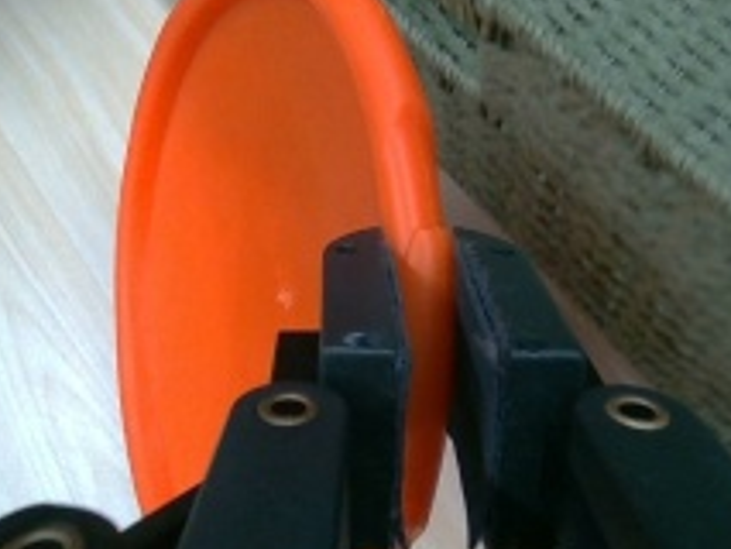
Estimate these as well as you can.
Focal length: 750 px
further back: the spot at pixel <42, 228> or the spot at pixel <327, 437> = spot at pixel <42, 228>
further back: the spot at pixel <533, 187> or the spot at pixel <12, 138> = spot at pixel <12, 138>
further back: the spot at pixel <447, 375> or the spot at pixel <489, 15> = spot at pixel <489, 15>
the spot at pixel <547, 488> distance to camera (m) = 0.077
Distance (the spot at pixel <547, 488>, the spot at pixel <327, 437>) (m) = 0.025
